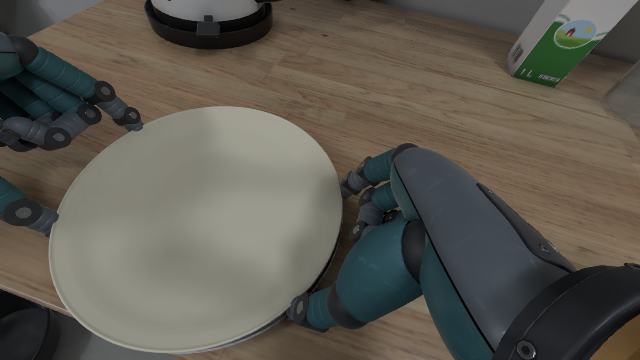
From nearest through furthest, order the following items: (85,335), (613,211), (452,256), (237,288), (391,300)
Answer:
(452,256)
(391,300)
(237,288)
(613,211)
(85,335)

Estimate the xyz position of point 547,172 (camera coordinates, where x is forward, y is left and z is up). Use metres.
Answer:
(0.296, -0.254, 0.008)

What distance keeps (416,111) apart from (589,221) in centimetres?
20.6

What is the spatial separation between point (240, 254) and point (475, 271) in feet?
0.510

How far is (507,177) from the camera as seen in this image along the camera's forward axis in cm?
28.5

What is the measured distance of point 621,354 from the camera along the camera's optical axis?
4.3 cm

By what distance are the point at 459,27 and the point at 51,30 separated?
640 mm

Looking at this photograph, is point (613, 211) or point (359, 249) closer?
point (359, 249)

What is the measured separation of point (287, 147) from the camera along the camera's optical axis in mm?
244

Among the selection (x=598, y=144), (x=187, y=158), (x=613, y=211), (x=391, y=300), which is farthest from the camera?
(x=598, y=144)

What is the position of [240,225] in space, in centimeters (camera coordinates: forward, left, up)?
(20.1, 6.0, -3.4)

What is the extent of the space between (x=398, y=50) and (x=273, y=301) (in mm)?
410

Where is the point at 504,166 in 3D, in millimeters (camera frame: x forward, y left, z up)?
(295, -205, 15)

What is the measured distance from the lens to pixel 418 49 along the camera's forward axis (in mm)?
429

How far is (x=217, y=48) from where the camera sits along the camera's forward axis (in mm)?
365

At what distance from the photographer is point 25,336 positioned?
0.882 m

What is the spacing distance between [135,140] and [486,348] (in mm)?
265

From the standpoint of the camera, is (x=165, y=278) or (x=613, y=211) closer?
(x=165, y=278)

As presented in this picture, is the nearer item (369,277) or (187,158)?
(369,277)

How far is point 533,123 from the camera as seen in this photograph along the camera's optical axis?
0.346m

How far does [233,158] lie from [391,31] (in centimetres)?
37.9

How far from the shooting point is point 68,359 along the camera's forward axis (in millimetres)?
862

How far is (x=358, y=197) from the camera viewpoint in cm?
25.1
